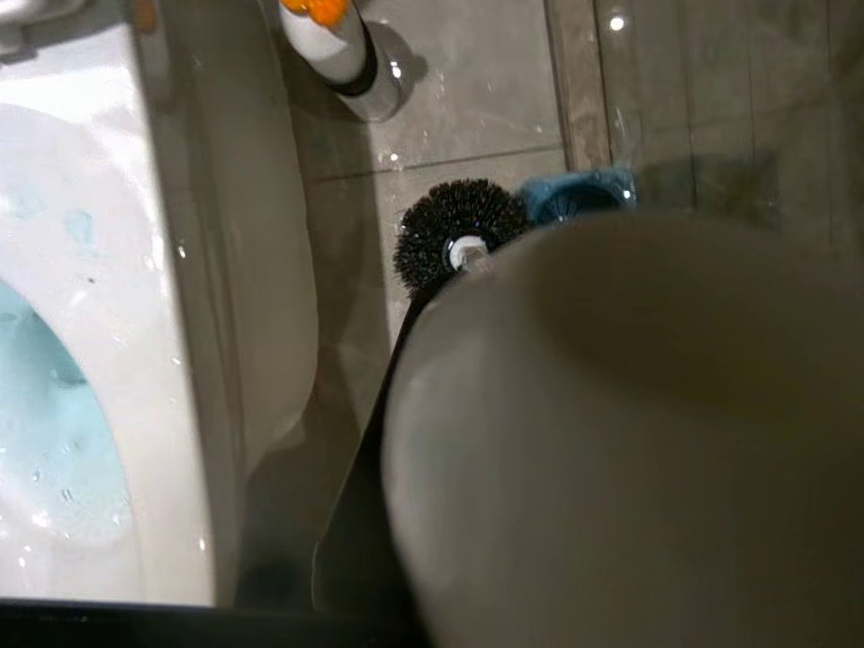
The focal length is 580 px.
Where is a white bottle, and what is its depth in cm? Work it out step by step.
Pixel: (339, 50)
Edges: (315, 71), (371, 37)
Apparent size = sqrt((371 - 315)^2 + (71 - 37)^2) = 66 px
Real size: about 5.5 cm
Distance from the camera = focal length * real size / apparent size = 580 * 5.5 / 66 = 48.3 cm
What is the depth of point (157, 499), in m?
0.297
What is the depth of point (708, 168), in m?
0.610
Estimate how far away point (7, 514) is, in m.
0.464
